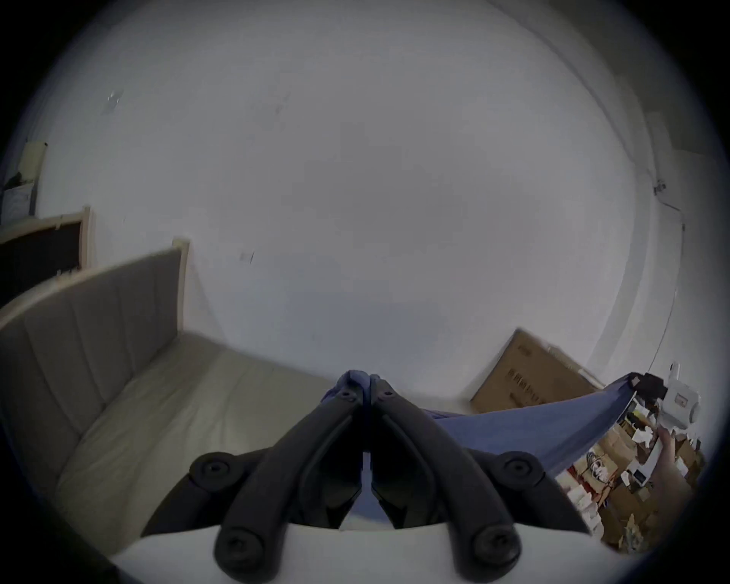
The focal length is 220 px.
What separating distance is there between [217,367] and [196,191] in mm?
671

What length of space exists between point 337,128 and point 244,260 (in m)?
0.57

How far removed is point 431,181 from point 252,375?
3.169 feet

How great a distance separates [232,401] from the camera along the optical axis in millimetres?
547

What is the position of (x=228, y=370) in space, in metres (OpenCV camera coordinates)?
(-0.507, 0.285, 0.664)

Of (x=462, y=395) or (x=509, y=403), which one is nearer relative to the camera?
(x=509, y=403)

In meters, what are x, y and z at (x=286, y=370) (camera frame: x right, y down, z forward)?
(-0.322, 0.317, 0.811)

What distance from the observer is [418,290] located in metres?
0.81

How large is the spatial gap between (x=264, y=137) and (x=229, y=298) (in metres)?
0.61

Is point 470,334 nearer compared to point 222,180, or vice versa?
point 222,180

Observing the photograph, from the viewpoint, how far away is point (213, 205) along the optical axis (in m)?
0.63

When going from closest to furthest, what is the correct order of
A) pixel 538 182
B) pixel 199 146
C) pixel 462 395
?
pixel 199 146, pixel 538 182, pixel 462 395

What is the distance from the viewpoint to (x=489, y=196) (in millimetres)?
718

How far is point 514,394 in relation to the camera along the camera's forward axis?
0.79 meters

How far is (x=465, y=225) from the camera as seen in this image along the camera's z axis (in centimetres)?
74.7

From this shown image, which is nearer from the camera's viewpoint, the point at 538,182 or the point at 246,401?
the point at 246,401

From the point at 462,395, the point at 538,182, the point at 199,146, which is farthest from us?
the point at 462,395

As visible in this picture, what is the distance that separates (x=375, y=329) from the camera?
0.84 m

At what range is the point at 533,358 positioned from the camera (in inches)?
30.33

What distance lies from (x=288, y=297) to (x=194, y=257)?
0.43 meters

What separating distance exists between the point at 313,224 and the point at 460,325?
2.360 ft

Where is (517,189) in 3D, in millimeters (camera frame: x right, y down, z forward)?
(660, -451, 715)

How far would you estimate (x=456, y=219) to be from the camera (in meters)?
0.74
